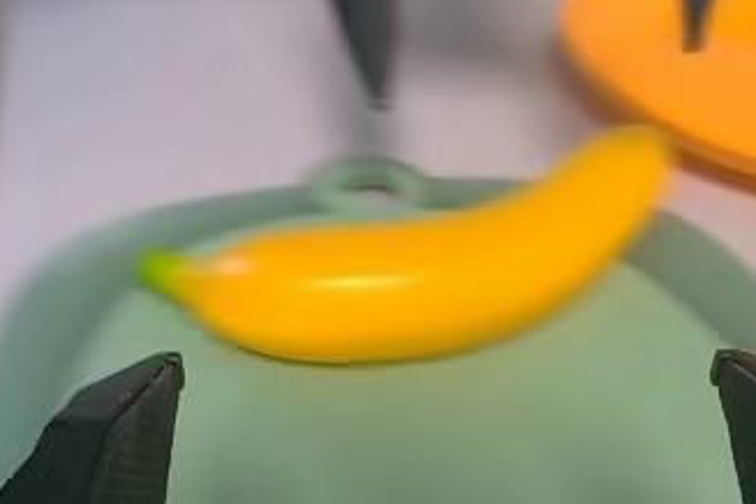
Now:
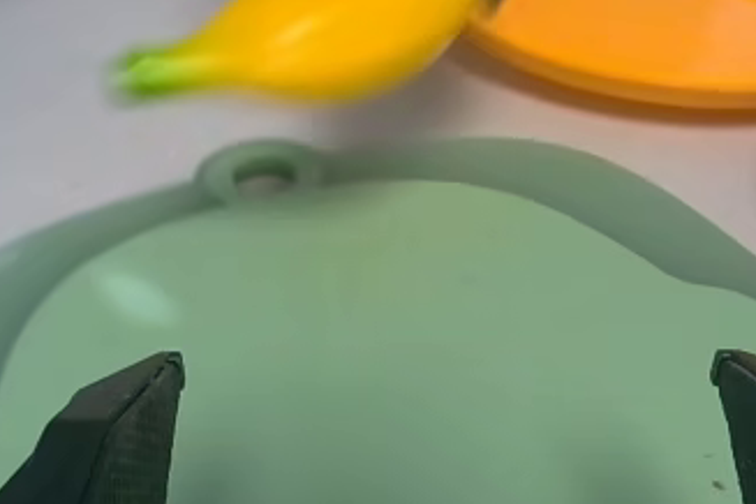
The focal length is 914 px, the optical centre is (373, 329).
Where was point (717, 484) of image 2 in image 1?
out of view
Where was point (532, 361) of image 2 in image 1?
[575, 410]
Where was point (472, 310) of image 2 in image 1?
[530, 352]
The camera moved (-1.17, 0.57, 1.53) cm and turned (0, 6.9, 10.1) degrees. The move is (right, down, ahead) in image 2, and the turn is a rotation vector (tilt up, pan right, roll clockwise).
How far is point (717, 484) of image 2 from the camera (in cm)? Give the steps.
Same point in image 1: out of view, so can't triangulate
Estimated depth ≈ 18.2 cm
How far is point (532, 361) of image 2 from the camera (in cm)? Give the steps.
Same point in image 1: (575, 410)
Lens distortion: small
Corrected for the turn = (575, 410) rotated by (0, -6.9, -10.1) degrees = (473, 382)
Disparity in x = 473 - 532 = -59 px
Pixels from centre = 473 - 373 = 100 px
Depth = (focal length × move right - pixels from centre × move ahead) / disparity = (914 × (-1.17) - 100 × 1.53) / (-59) = (-1069.38 - 153) / (-59) = -1222.38 / (-59) = 20.7 cm
